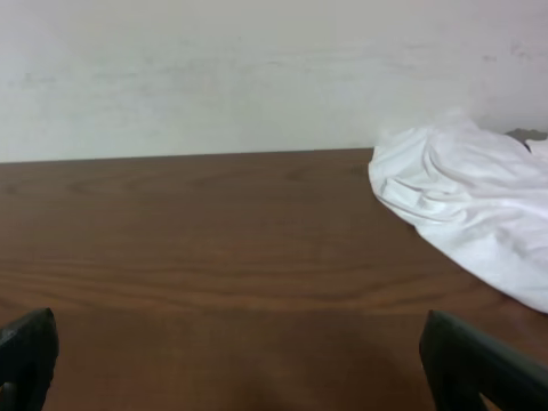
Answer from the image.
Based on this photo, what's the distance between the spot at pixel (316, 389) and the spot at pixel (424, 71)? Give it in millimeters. 461mm
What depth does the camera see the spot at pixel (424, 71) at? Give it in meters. 0.541m
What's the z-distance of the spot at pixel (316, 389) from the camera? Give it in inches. 10.2in
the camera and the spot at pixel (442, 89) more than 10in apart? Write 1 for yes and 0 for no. 1
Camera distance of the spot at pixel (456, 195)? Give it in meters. 0.419m
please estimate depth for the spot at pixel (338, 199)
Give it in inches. 18.7in
